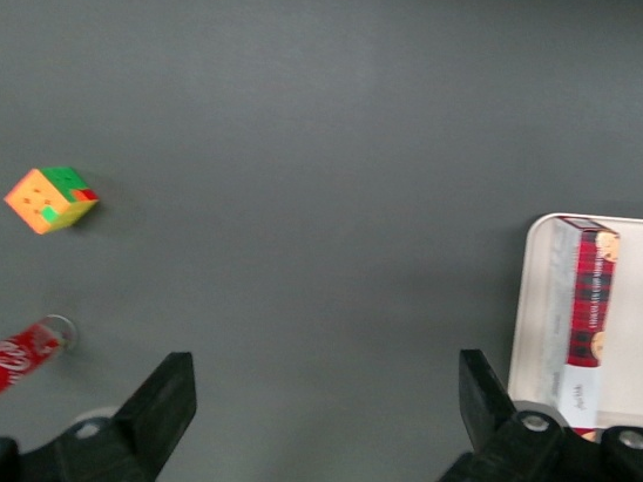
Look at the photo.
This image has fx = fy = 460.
### Side offset from my fingertips to the red cookie box at (589, 317) (centimeters)? Count right as positive.
25.4

### How far should the end effector advance along its axis to be level with the red cookie box at (589, 317) (centimeters)?
28.8

